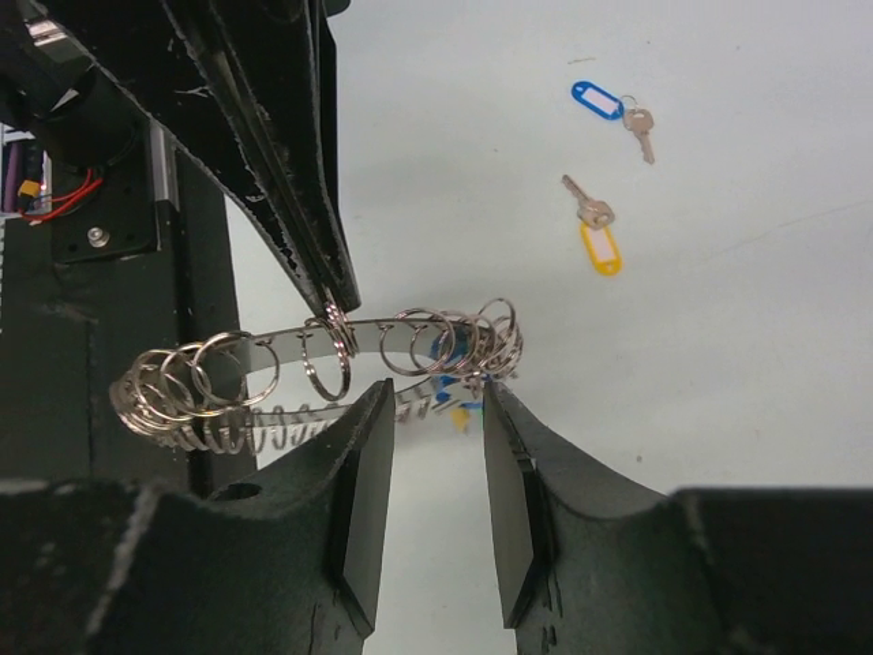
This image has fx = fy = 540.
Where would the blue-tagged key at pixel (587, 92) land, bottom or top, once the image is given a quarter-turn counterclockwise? Top.
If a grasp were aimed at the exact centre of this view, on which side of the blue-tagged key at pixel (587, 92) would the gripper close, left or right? Left.
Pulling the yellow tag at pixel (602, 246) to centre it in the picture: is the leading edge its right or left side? Left.
